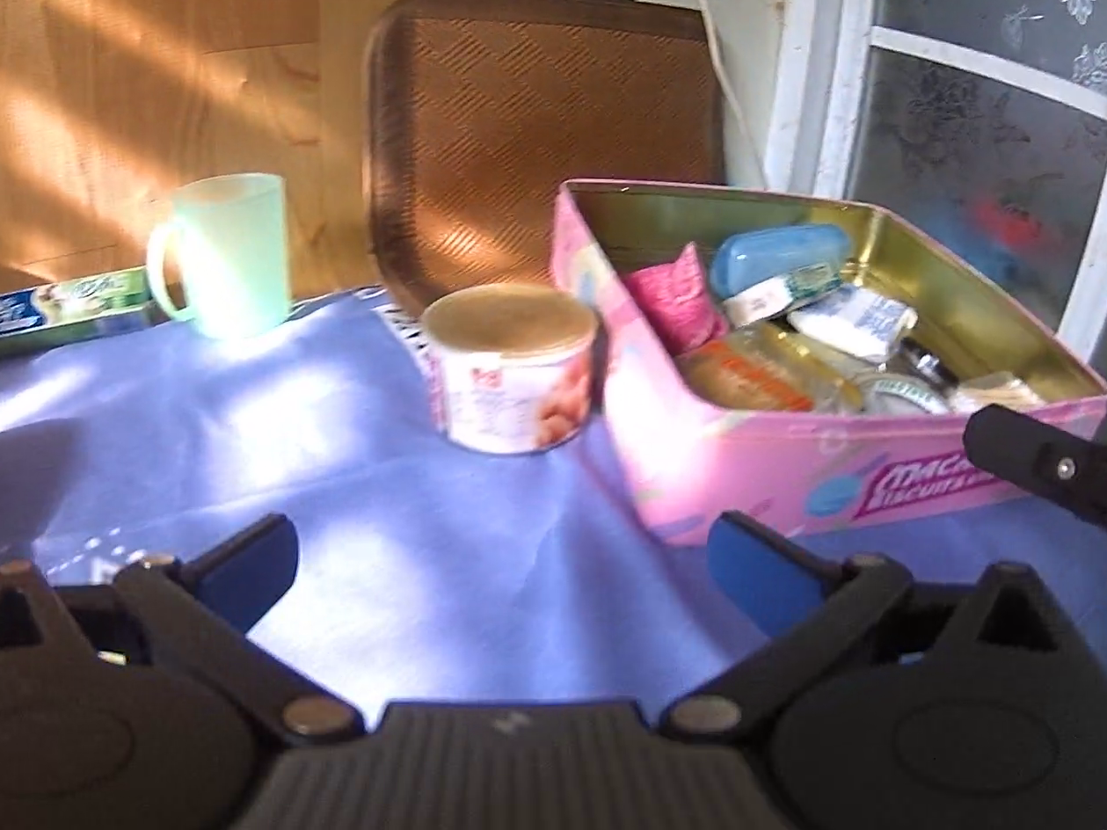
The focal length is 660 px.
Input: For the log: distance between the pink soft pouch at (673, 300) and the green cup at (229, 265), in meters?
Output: About 0.279m.
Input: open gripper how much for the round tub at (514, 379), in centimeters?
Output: Roughly 7.7cm.
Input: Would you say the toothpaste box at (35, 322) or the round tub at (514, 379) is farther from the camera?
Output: I'd go with the toothpaste box.
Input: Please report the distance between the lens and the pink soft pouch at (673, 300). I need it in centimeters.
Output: Estimated at 35.9cm.
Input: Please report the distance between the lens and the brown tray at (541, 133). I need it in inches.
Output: 20.9in from the camera.
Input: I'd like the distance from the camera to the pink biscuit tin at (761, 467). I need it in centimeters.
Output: Roughly 24.1cm from the viewpoint.
